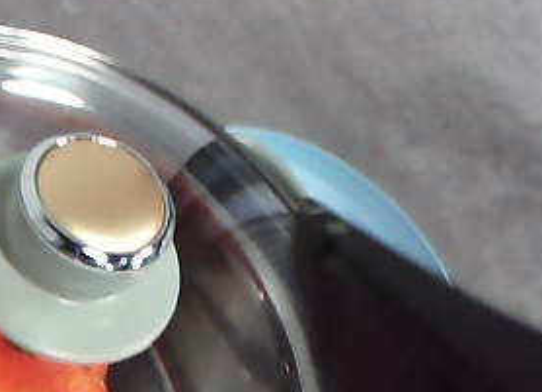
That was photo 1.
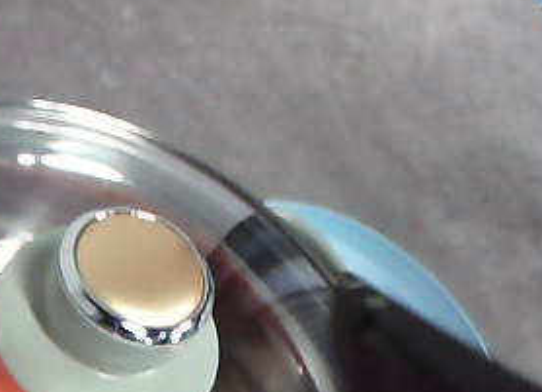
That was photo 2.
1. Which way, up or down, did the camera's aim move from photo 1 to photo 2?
up
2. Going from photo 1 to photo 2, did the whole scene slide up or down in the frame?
down
